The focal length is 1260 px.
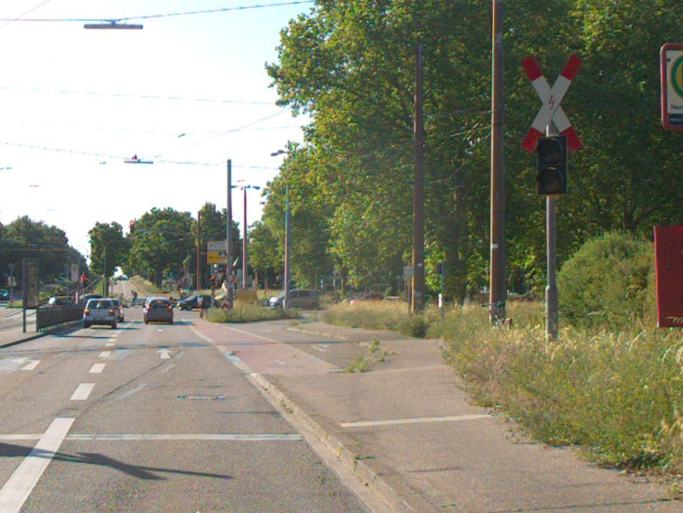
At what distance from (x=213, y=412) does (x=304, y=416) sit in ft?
4.02

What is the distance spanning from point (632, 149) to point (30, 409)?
4552cm

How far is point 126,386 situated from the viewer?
66.3 feet

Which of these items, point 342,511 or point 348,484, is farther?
point 348,484

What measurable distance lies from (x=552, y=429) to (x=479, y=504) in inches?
130

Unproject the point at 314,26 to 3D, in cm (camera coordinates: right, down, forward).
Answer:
(-125, -1001, 5822)

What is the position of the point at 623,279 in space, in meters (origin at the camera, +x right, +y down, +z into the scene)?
(5.82, 0.48, 27.18)

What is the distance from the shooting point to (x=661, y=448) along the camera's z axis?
990 cm

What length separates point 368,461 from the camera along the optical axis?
11.1 metres

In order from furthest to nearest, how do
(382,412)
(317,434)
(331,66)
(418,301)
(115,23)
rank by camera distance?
(331,66)
(418,301)
(115,23)
(382,412)
(317,434)

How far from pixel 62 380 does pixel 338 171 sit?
114ft

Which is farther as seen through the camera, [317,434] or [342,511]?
[317,434]

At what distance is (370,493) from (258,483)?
3.23 ft

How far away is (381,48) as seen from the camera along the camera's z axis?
53.5m

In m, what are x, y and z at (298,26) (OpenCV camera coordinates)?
(-2.01, -10.12, 58.84)

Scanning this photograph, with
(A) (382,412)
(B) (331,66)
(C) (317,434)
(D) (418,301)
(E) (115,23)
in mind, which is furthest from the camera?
(B) (331,66)

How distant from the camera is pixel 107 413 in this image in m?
15.9

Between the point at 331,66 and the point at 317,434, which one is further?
the point at 331,66

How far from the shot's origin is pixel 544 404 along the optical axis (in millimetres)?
11879

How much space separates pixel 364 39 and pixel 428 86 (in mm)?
3985

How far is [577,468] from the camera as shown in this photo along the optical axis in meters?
9.71

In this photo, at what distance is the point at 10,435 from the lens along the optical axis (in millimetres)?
13363

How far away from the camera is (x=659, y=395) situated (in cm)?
1017
